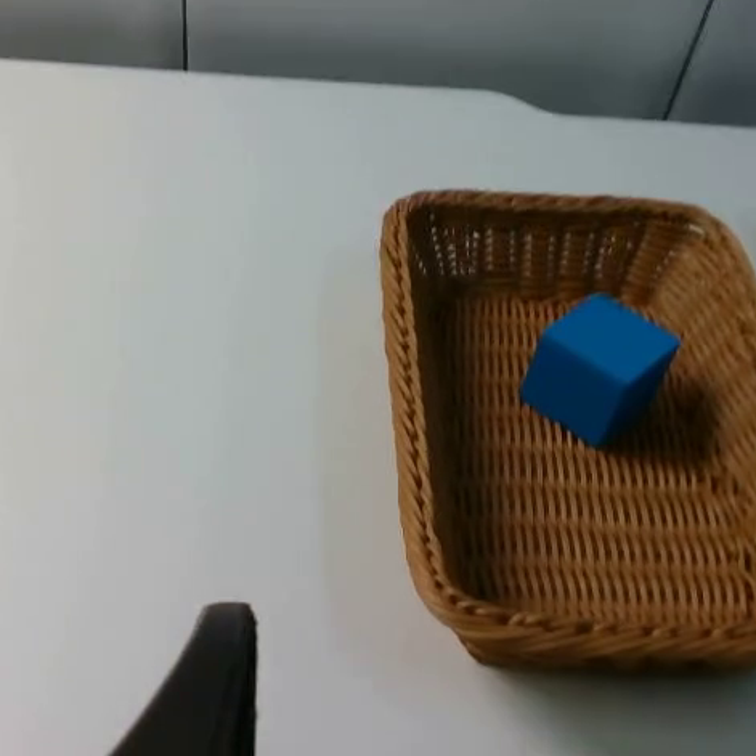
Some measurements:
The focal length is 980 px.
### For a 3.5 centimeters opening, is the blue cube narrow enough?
No

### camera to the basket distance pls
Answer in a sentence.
That's 47.7 centimeters.

